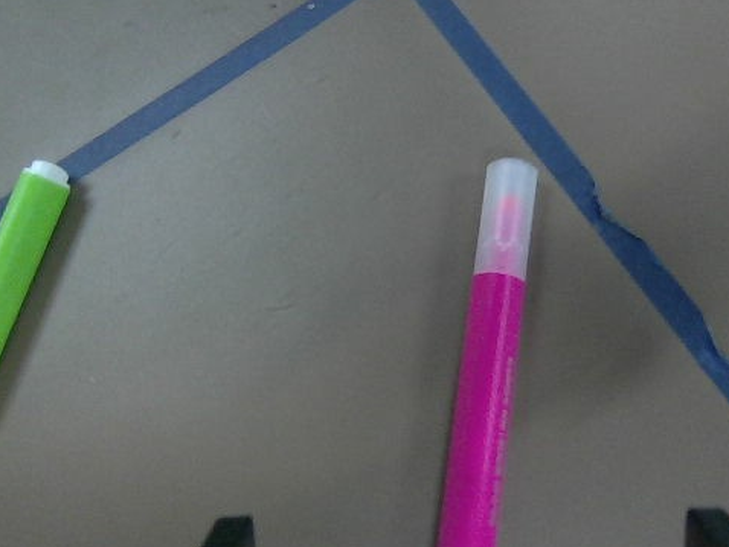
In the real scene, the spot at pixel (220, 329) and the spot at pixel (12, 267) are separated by 0.069 meters, point to point.
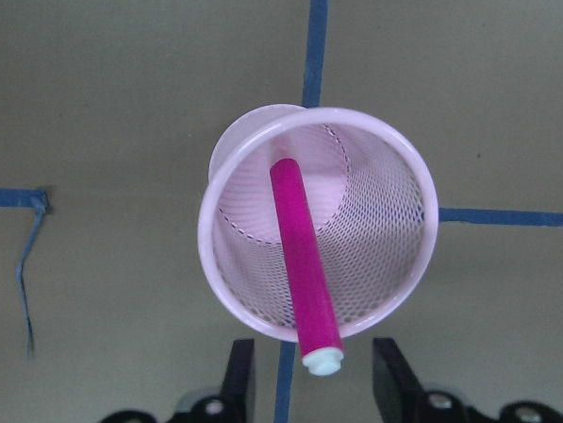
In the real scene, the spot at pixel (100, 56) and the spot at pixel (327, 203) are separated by 0.143 meters, point to point.
